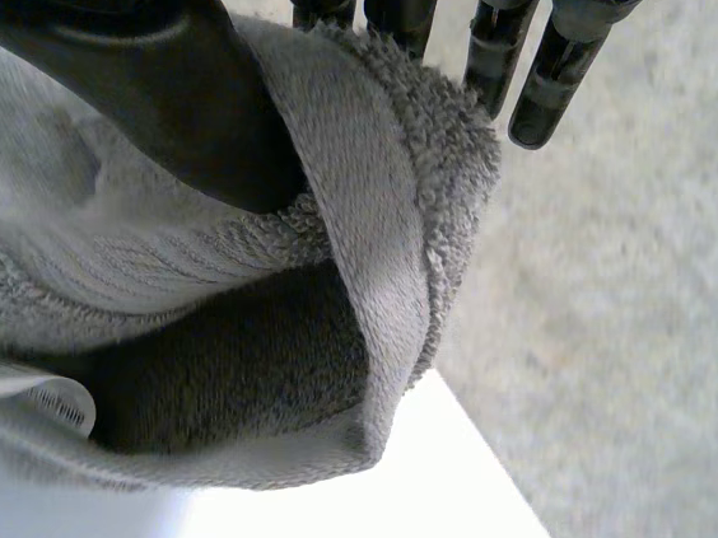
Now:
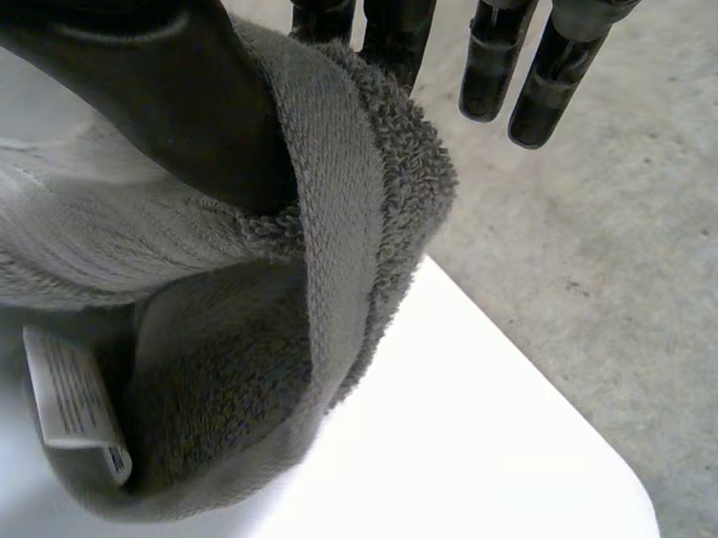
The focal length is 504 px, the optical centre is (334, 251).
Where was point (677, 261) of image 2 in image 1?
[638, 354]
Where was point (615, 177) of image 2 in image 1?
[590, 260]
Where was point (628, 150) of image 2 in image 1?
[606, 235]
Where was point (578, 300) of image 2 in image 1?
[535, 377]
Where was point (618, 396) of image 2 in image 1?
[560, 481]
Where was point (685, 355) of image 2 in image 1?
[633, 451]
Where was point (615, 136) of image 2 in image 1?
[596, 219]
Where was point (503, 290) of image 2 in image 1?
[462, 354]
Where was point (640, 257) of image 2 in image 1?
[603, 344]
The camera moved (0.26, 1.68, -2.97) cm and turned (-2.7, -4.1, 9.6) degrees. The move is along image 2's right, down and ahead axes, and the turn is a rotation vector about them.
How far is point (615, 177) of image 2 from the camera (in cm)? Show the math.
In image 1: (590, 260)
Lens distortion: small
Without the rotation = (590, 260) rotated by (2.7, 4.1, -9.6) degrees = (633, 188)
Shift in x = 633 - 615 = 18 px
Pixels from centre = 633 - 334 = 299 px
Depth = (focal length * move right - pixels from centre * move ahead) / shift = (504 * 0.26 - 299 * (-2.97)) / 18 = (131.04 - (-888.03)) / 18 = 1019.07 / 18 = 56.6 cm
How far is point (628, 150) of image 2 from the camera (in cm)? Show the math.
In image 1: (606, 235)
Lens distortion: small
Without the rotation = (606, 235) rotated by (2.7, 4.1, -9.6) degrees = (647, 160)
Shift in x = 647 - 628 = 19 px
Pixels from centre = 647 - 334 = 313 px
Depth = (focal length * move right - pixels from centre * move ahead) / shift = (504 * 0.26 - 313 * (-2.97)) / 19 = (131.04 - (-929.61)) / 19 = 1060.65 / 19 = 55.8 cm
